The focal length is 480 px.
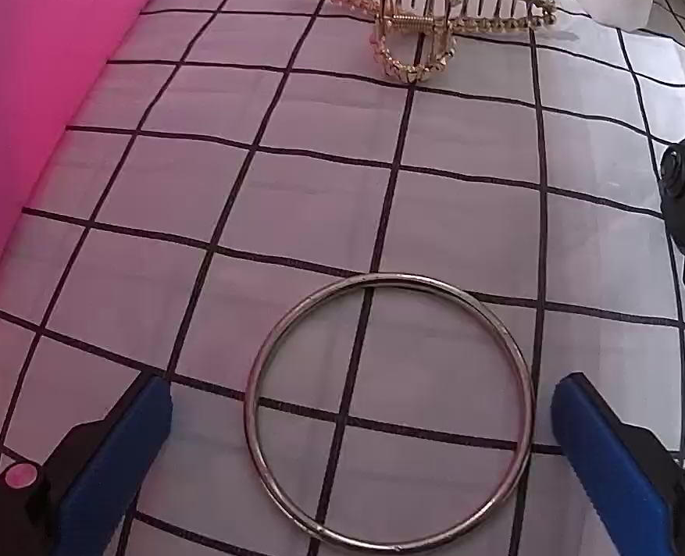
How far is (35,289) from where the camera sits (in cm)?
13.3

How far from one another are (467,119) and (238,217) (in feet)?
0.27

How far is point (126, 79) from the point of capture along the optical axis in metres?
0.17

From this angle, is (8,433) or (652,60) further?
(652,60)

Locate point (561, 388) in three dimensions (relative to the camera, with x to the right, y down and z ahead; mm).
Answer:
(52, 27, 105)

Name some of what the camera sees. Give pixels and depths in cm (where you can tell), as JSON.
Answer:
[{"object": "checked sheet", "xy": [282, 158], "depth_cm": 15.0}, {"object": "silver bangle", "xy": [387, 414]}]

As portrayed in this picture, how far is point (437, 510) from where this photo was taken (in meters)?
0.10

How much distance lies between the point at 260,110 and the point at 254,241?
0.05 m

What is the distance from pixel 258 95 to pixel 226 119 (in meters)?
0.02

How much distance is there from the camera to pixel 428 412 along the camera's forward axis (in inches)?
4.50

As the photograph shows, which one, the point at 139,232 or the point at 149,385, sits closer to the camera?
the point at 149,385

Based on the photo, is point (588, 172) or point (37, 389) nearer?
point (37, 389)

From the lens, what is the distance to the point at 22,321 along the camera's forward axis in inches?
5.04

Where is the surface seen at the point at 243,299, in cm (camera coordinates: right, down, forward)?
(-2.7, 0.6, 13.0)

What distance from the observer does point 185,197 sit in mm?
145

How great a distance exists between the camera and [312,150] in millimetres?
151

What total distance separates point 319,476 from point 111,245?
0.09 m

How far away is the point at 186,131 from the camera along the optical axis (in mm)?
158
